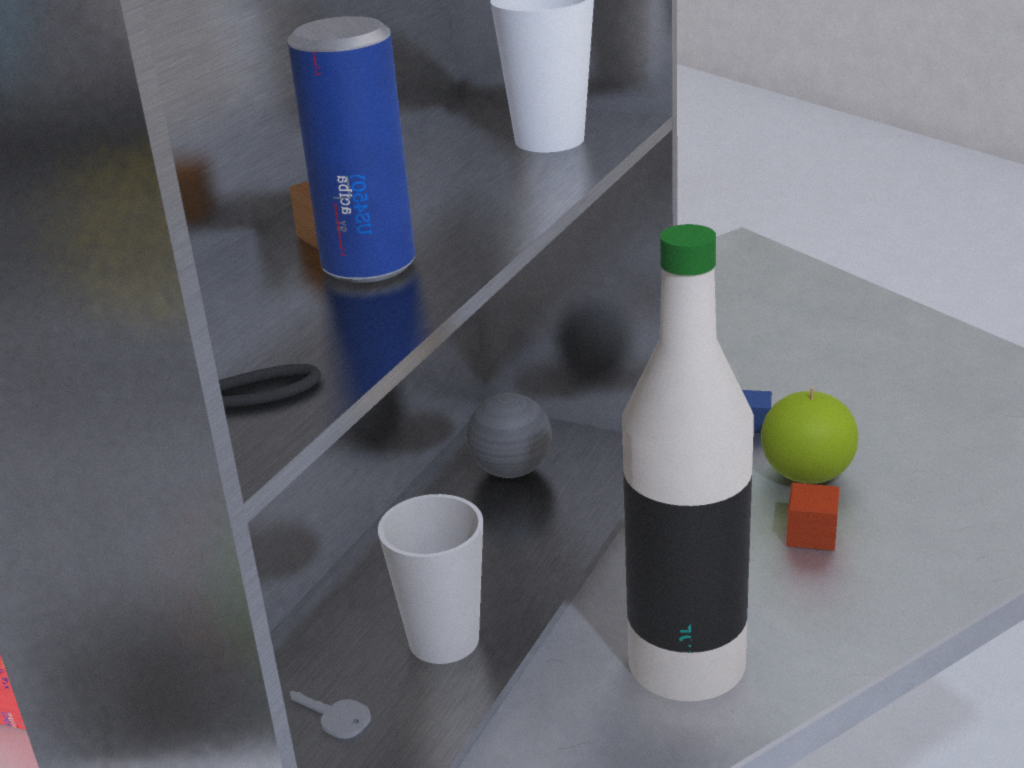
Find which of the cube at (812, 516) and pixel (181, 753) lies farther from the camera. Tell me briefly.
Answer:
Probably the cube at (812, 516).
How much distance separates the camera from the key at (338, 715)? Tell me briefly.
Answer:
31.9 inches, roughly.
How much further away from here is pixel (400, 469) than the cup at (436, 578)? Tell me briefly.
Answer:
About 8.3 inches further away.
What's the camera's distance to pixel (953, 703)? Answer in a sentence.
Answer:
The camera is 82.5 inches from pixel (953, 703).
